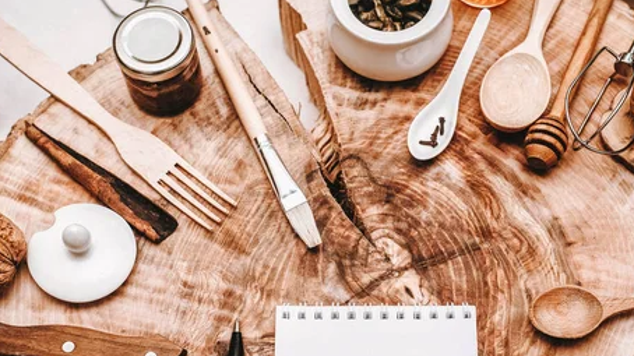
longest dimension the cinnamon stick
Round it. Say it as you would aloud.
ten centimetres
